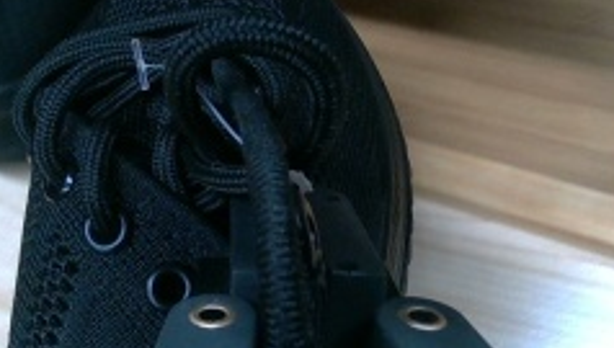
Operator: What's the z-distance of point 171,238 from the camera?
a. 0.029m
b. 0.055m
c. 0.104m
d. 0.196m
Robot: c. 0.104m
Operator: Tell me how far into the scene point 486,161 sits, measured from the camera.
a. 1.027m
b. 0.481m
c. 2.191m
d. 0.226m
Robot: d. 0.226m
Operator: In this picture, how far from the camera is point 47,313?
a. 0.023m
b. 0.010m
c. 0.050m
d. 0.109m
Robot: d. 0.109m
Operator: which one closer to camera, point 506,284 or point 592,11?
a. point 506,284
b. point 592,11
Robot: a. point 506,284
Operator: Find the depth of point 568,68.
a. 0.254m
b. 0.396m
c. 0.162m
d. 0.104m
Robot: a. 0.254m
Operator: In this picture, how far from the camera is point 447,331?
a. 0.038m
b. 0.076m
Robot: b. 0.076m
